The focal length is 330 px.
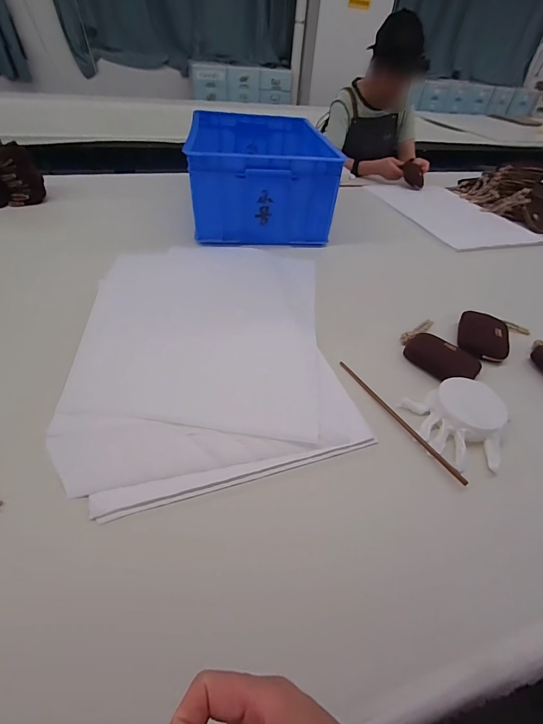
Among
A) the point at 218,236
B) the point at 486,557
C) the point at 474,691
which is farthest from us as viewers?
the point at 218,236

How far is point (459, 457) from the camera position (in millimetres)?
452

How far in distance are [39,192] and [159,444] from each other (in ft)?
3.087

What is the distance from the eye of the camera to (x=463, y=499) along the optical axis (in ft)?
1.373

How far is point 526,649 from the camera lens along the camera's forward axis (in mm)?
325

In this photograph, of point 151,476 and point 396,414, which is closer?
point 151,476

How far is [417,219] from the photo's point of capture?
3.860ft

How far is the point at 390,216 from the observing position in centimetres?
103.6

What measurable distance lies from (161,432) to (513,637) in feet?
1.433

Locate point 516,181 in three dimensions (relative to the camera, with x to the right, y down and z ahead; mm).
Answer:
(908, -668, 1236)

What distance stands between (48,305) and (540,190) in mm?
1765

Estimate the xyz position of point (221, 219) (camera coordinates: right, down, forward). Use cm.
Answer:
(-12.1, -34.1, 80.0)

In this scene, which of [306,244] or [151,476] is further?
[306,244]

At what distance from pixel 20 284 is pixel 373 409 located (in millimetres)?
1167

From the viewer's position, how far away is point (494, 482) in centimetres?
43.4

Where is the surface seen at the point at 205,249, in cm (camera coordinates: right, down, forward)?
(-16.5, -28.1, 83.4)

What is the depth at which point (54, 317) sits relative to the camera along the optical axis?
1175 millimetres

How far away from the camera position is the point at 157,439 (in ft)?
1.402

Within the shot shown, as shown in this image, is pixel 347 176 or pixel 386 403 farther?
pixel 347 176

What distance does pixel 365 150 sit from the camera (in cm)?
156.6

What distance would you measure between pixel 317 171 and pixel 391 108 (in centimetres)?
105.7

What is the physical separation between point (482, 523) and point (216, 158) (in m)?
0.792

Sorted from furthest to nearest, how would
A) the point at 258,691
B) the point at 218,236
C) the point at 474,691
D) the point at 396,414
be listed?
the point at 218,236
the point at 396,414
the point at 474,691
the point at 258,691
